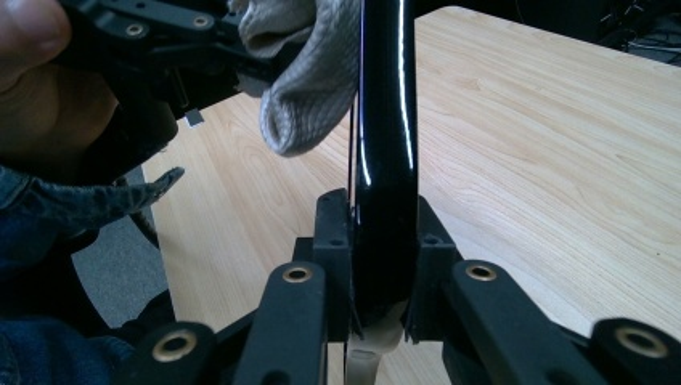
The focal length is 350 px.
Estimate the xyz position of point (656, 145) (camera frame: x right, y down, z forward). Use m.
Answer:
(0.299, -0.045, 0.328)

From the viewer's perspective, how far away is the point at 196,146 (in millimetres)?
463

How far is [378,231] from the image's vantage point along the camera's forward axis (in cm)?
8.1

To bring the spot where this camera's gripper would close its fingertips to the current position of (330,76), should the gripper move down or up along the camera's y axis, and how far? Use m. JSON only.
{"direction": "up", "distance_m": 0.045}

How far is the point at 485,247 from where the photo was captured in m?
0.28

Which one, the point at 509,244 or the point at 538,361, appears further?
the point at 509,244

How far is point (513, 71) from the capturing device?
1.502ft

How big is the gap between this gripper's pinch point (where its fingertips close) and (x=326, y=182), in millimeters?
261

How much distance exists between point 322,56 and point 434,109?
13.59 inches

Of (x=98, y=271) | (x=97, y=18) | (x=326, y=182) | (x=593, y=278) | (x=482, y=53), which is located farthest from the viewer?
(x=98, y=271)

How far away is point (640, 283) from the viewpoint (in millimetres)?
244

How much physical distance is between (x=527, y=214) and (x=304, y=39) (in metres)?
0.26

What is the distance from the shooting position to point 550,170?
1.080 feet

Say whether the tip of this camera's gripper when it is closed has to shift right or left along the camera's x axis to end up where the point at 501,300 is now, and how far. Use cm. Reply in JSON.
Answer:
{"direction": "right", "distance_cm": 2.0}

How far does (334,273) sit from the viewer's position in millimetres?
77

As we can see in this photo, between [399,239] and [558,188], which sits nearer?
[399,239]

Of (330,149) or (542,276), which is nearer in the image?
(542,276)

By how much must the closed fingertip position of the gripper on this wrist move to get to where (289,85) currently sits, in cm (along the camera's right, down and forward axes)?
(-2.6, -4.2, 0.5)

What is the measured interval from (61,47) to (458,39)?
1.802 feet

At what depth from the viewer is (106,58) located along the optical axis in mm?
128

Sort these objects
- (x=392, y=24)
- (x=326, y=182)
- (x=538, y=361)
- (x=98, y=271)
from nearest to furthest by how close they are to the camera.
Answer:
1. (x=538, y=361)
2. (x=392, y=24)
3. (x=326, y=182)
4. (x=98, y=271)

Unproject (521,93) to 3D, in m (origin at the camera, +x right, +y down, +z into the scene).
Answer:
(0.220, -0.120, 0.421)

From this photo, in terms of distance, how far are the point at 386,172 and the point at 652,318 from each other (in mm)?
260

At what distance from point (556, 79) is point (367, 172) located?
0.46 meters

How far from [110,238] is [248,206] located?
128.2cm

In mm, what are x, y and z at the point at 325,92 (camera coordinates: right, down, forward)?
(-5, -34, 120)

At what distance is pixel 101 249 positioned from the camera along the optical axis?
1.31m
